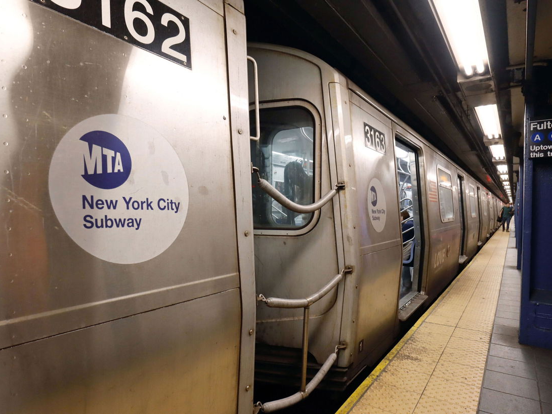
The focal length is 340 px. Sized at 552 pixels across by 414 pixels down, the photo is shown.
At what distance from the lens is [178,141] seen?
1.29m

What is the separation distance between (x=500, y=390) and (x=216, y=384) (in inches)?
88.6

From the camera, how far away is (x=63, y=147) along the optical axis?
960 millimetres

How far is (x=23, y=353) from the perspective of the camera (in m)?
0.87

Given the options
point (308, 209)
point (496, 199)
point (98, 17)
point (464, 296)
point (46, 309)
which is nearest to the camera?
point (46, 309)

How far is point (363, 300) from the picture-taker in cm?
266

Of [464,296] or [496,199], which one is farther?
[496,199]

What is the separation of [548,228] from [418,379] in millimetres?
2039

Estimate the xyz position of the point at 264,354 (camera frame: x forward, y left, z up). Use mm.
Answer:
(2621, 88, -1141)

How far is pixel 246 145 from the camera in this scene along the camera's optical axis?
63.2 inches

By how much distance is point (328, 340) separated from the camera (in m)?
2.51

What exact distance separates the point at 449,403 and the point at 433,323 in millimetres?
1606

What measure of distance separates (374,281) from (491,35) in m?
2.29

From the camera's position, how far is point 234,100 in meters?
1.55

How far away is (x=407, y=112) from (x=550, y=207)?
3246 millimetres

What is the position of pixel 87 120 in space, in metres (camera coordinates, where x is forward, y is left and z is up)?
(1.02, 0.56, 0.26)

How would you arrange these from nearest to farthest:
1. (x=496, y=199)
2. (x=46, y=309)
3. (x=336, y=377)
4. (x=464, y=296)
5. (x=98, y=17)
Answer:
(x=46, y=309) → (x=98, y=17) → (x=336, y=377) → (x=464, y=296) → (x=496, y=199)

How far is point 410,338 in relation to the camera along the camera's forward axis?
332 centimetres

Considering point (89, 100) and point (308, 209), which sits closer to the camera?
point (89, 100)

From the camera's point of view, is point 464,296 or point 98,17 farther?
point 464,296

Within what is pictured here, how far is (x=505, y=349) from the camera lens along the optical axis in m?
3.16

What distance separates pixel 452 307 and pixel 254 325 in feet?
12.1

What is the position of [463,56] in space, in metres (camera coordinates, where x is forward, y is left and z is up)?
(3.44, -1.94, 1.55)
